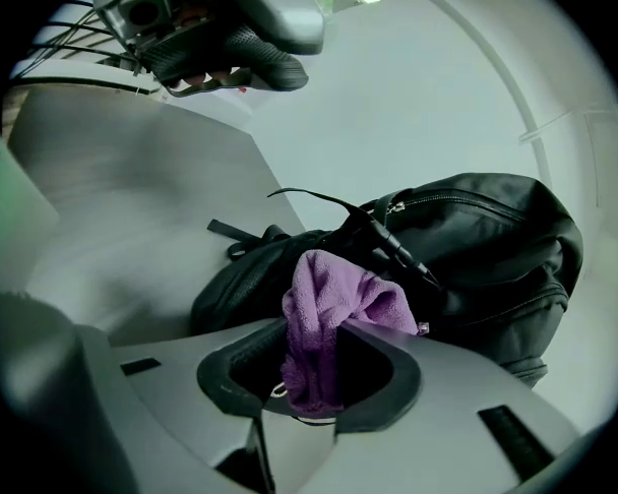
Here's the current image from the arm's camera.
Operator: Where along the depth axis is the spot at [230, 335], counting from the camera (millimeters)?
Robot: 70
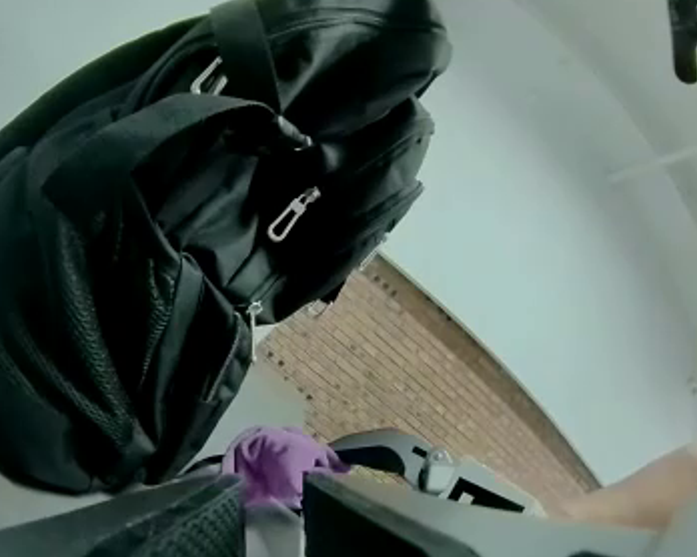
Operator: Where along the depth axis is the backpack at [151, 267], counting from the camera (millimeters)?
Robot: 134
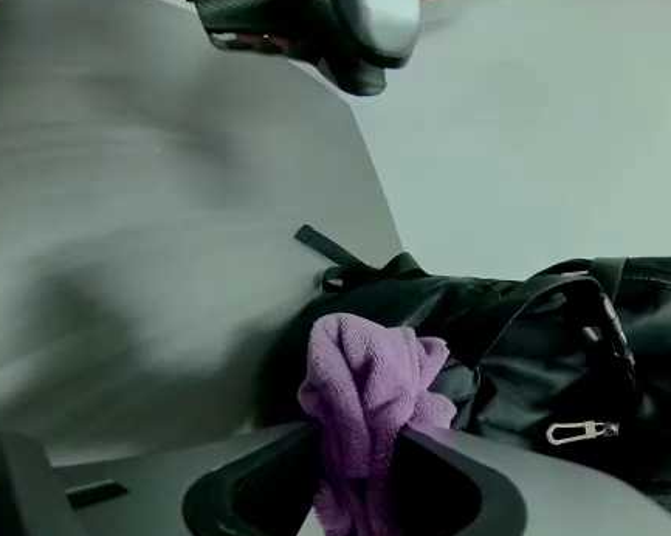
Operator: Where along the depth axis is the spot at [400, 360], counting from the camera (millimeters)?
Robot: 97
